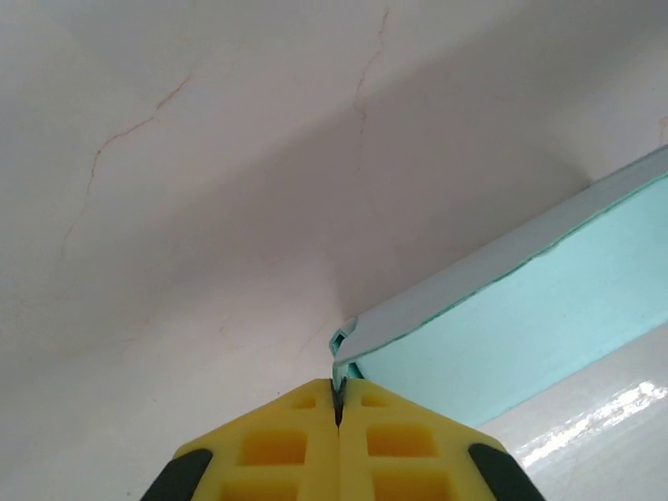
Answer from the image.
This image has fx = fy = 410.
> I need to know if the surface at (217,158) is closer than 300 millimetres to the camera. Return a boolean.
True
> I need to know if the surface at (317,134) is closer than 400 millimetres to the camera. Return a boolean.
True
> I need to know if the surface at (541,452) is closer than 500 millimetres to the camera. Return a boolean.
True
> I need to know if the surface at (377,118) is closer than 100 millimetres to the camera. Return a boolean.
False
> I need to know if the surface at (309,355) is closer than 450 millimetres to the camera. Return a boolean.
True
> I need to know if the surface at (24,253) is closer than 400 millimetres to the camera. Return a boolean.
True
